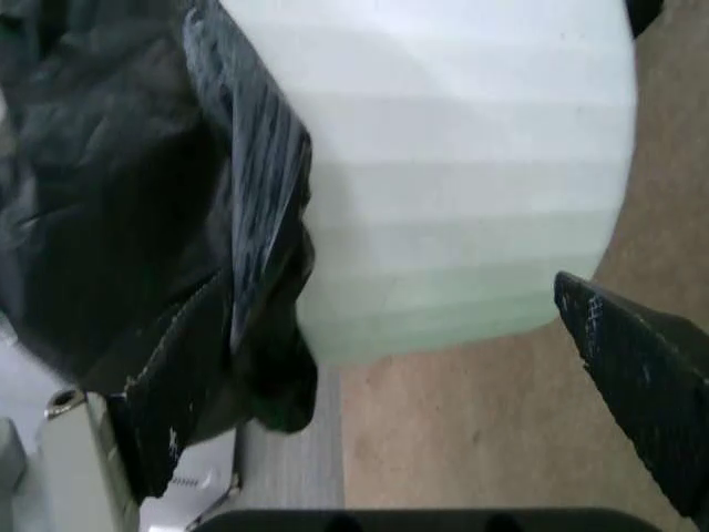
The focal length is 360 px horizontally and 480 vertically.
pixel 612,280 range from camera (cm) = 46.3
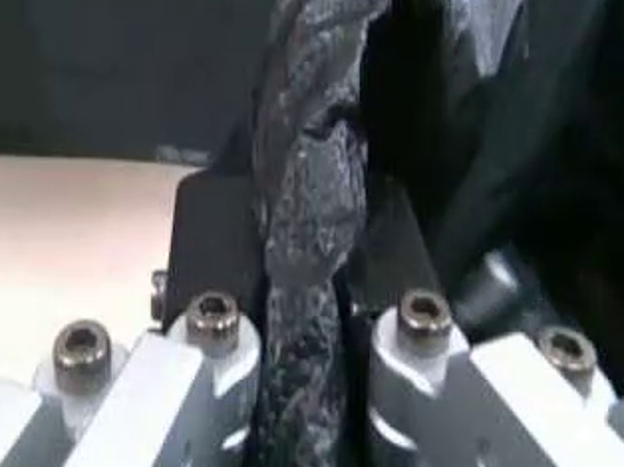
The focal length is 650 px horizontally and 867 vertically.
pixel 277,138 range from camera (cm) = 10.7
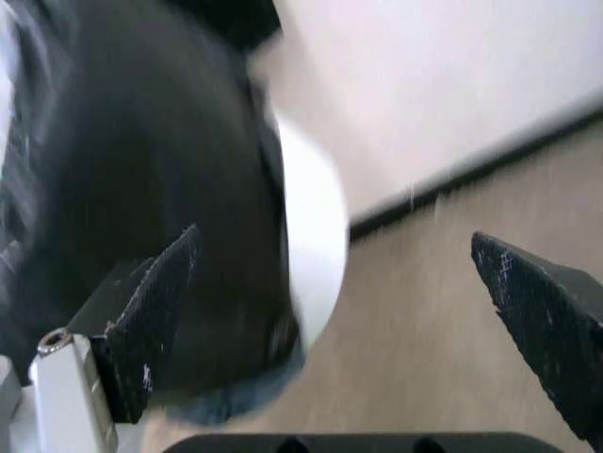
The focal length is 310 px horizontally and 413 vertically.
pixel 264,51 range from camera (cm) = 47.0
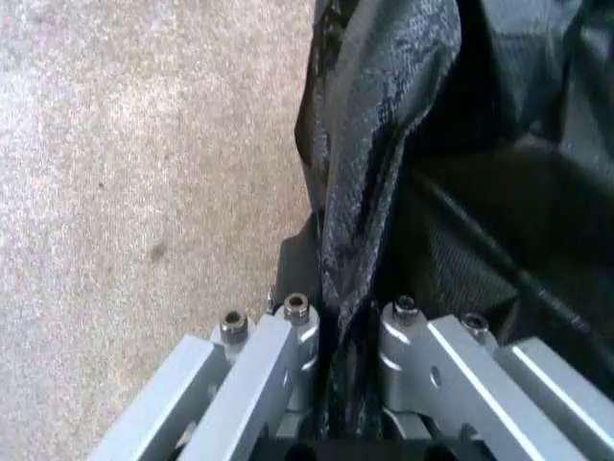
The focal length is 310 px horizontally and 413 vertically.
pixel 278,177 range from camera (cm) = 36.0
